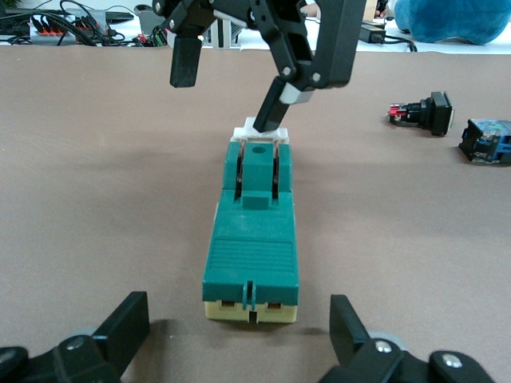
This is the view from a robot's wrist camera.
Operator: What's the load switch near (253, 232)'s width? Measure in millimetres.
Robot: About 43 mm.
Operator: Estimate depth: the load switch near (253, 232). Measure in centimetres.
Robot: Its depth is about 16 cm.
